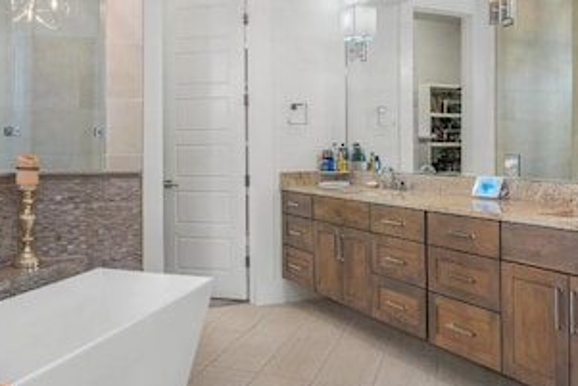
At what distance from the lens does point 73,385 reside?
65.0 inches

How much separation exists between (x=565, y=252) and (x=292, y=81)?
8.67ft

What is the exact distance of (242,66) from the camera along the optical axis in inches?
170

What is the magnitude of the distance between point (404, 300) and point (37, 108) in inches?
96.3

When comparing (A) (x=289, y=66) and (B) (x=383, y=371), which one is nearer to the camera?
(B) (x=383, y=371)

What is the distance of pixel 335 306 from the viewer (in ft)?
14.5

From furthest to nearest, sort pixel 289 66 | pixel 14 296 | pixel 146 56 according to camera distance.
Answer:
1. pixel 289 66
2. pixel 146 56
3. pixel 14 296

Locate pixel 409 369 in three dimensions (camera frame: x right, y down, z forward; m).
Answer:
(0.68, 1.00, 3.18)

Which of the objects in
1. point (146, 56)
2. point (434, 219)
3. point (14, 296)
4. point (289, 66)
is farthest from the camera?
point (289, 66)

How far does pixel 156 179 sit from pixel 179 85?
3.24 ft

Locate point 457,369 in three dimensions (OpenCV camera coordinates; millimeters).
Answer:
(939, 987, 3173)

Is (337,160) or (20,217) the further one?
(337,160)

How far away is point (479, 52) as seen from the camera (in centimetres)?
349

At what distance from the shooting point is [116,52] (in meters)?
3.23

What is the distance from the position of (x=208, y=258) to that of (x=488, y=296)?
245 centimetres

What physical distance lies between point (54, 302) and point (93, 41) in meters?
1.63

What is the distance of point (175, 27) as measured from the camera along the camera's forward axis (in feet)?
14.5

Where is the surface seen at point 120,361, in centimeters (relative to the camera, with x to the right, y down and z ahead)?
(-61, 60, 190)

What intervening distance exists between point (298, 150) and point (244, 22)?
1.14 metres

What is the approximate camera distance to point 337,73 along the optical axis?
4584 millimetres

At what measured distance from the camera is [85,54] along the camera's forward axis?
10.6ft

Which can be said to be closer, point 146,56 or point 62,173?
point 62,173

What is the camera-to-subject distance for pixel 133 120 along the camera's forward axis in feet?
10.8
